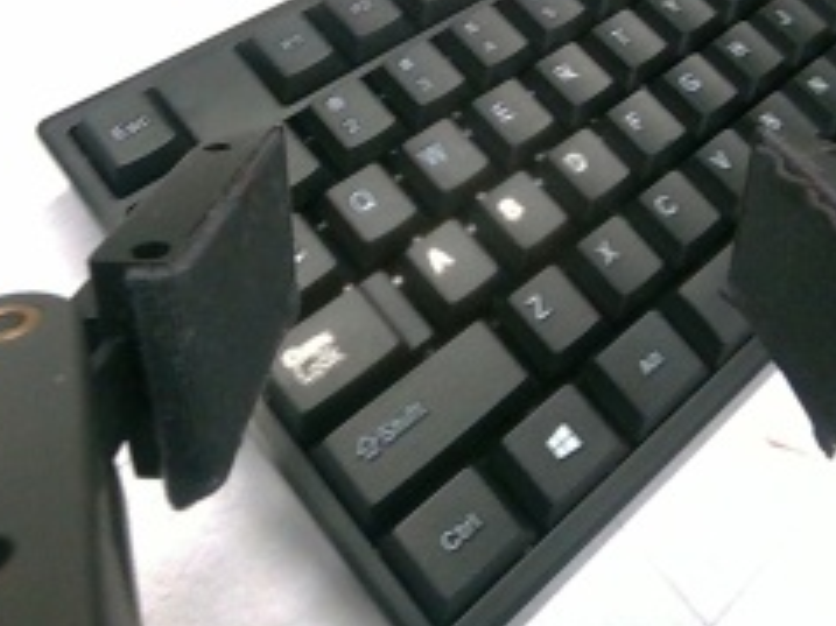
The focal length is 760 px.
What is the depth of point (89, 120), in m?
0.146
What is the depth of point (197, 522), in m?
0.134
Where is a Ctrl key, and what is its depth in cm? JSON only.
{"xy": [456, 540], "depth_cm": 12.4}
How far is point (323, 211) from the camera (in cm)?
14.8
